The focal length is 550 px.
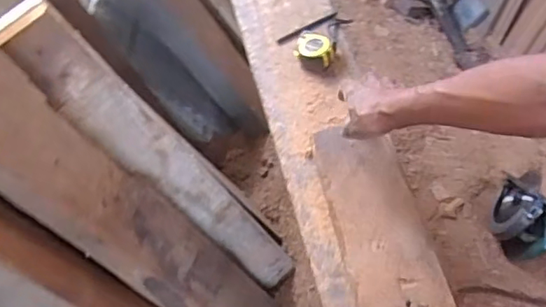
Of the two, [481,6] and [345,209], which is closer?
[345,209]

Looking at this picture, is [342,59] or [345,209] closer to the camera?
[345,209]

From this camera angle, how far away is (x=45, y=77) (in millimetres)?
780

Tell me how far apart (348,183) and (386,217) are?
0.070 metres

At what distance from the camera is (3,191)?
29.01 inches

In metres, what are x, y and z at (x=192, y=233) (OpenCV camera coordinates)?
(-0.140, 0.140, 0.995)

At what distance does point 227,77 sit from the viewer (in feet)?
4.601

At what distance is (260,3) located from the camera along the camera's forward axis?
1.081 m

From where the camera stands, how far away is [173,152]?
0.957 metres

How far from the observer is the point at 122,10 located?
1.226 metres

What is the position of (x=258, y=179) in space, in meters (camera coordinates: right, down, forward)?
(-0.035, 0.066, 1.454)

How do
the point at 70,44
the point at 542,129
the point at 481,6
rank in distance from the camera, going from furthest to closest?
the point at 481,6 → the point at 70,44 → the point at 542,129

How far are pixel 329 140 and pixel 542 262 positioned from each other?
0.806m

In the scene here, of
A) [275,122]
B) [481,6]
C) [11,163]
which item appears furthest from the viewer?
[481,6]

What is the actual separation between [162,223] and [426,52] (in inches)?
42.16

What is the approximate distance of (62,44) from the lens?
30.53 inches

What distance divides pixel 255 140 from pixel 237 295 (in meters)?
0.530

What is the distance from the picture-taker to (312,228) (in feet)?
2.713

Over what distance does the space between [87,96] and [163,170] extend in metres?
0.190

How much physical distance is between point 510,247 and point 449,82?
0.904 meters

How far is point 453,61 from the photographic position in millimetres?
1667

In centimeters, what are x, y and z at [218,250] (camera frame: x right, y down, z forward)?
(-10.1, 18.1, 105.5)

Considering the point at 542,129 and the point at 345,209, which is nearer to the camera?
the point at 542,129
